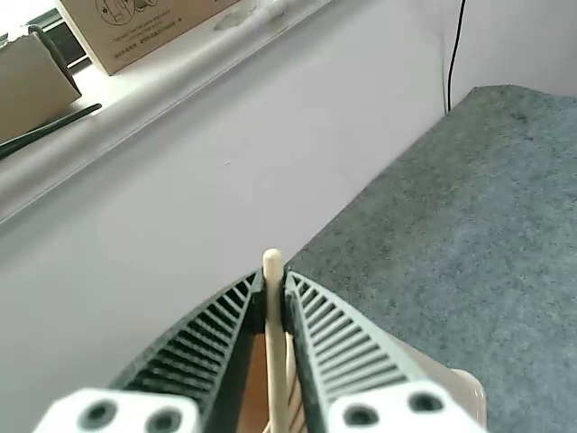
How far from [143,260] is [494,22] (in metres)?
0.599

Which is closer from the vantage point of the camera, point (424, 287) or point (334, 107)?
point (424, 287)

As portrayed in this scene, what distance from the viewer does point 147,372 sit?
0.086 m

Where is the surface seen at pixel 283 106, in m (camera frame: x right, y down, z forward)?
(-0.005, -0.116, 0.431)

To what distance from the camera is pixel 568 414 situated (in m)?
0.282

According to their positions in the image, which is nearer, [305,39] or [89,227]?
[89,227]

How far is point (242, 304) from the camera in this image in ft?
0.383

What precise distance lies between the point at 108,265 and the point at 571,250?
0.420 m

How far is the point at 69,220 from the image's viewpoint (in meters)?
0.336

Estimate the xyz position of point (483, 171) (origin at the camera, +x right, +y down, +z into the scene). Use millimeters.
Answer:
(235, -54, 491)

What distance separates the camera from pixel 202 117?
377 millimetres

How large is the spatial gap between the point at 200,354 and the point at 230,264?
35.9 centimetres

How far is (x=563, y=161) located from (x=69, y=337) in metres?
0.537

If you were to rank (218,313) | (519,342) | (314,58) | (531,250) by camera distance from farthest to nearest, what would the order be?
(314,58), (531,250), (519,342), (218,313)

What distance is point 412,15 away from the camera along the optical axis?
0.508 metres

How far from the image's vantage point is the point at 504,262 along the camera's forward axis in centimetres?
39.1

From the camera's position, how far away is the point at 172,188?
0.382m

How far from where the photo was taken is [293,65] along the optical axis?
42.2 centimetres

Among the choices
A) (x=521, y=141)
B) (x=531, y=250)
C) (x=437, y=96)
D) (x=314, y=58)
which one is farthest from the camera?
(x=437, y=96)

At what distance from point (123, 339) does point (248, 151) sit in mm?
223

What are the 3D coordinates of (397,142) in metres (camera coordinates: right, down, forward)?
(0.151, -0.103, 0.566)

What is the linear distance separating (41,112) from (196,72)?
12.3 cm
